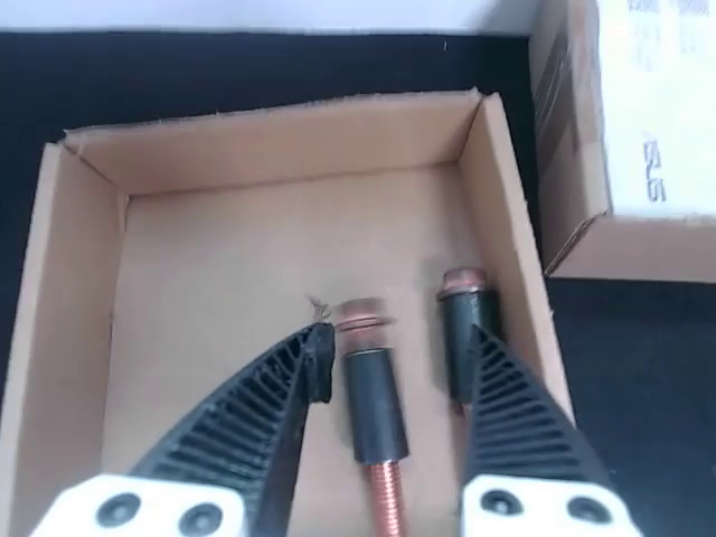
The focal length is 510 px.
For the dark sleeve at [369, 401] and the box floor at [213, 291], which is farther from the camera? My answer is the box floor.
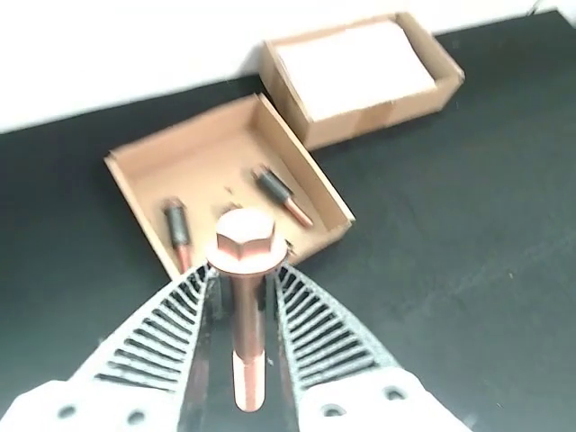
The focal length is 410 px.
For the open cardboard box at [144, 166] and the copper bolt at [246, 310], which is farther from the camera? My answer is the open cardboard box.
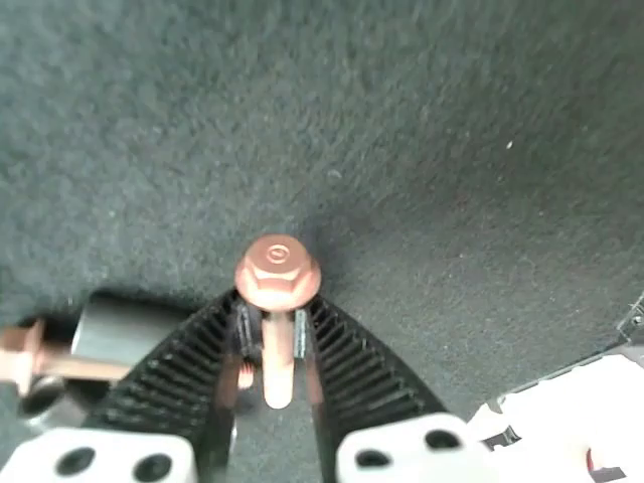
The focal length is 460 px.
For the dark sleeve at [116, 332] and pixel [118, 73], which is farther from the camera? My answer is the dark sleeve at [116, 332].
